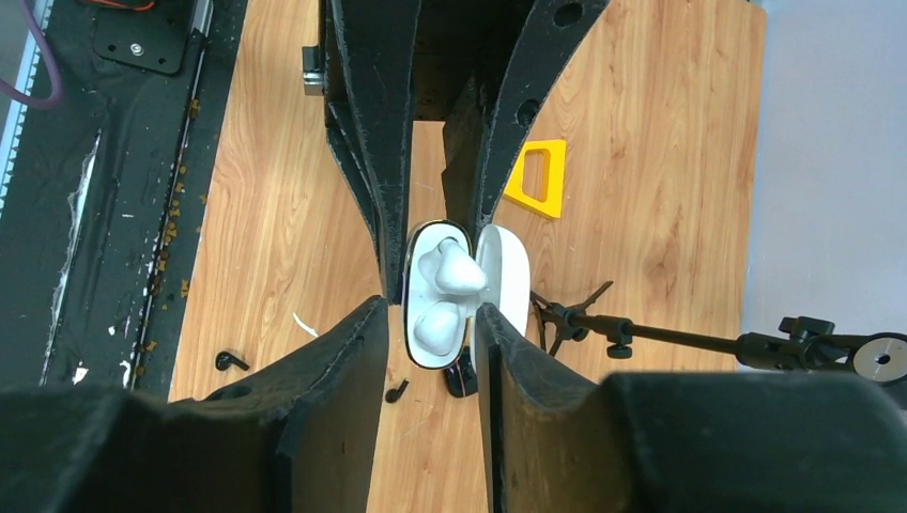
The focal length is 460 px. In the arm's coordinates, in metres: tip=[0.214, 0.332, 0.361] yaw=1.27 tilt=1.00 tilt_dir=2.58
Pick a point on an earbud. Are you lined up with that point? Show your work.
Earbud: pixel (451, 271)
Going straight down, the gripper lands at: (424, 308)
Gap right in the image ≈ 0.005 m
Gap up in the image ≈ 0.012 m
Image right, in the arm's axes = (cos(yaw), sin(yaw)) = (cos(1.27), sin(1.27)) = (0.296, 0.955)
Image up, in the arm's axes = (-sin(yaw), cos(yaw)) = (-0.955, 0.296)
Move = gap right × image right + gap up × image up = 0.005 × (0.296, 0.955) + 0.012 × (-0.955, 0.296) = (-0.010, 0.008) m
Target = tip + move = (0.214, 0.332) + (-0.010, 0.008) = (0.204, 0.340) m
Distance to move = √((-0.010)² + 0.008²) = 0.013 m
Lined up (within 0.02 m)? 0.013 < 0.02, so yes
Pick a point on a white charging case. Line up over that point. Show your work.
White charging case: pixel (502, 259)
Going straight down, the gripper lands at: (424, 308)
Gap right in the image ≈ 0.019 m
Gap up in the image ≈ 0.015 m
Image right, in the arm's axes = (cos(yaw), sin(yaw)) = (cos(1.27), sin(1.27)) = (0.296, 0.955)
Image up, in the arm's axes = (-sin(yaw), cos(yaw)) = (-0.955, 0.296)
Move = gap right × image right + gap up × image up = 0.019 × (0.296, 0.955) + 0.015 × (-0.955, 0.296) = (-0.009, 0.023) m
Target = tip + move = (0.214, 0.332) + (-0.009, 0.023) = (0.205, 0.355) m
Distance to move = √((-0.009)² + 0.023²) = 0.025 m
Lined up to begin with (within 0.02 m)? 0.025 ≥ 0.02, so no
